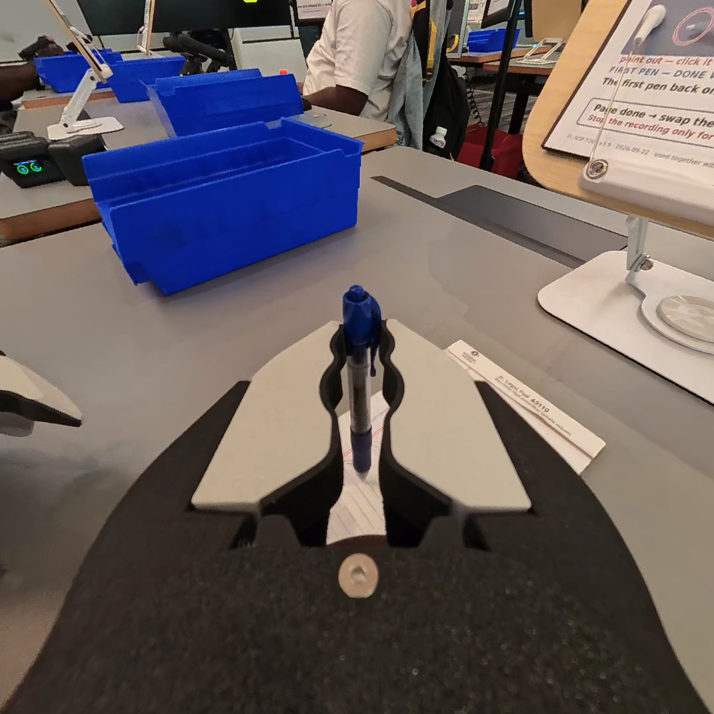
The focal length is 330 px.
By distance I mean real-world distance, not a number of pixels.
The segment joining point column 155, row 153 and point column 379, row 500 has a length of 514 millimetres.
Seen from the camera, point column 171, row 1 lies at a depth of 2564 millimetres.
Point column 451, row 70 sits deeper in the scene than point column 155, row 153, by 748 millimetres.
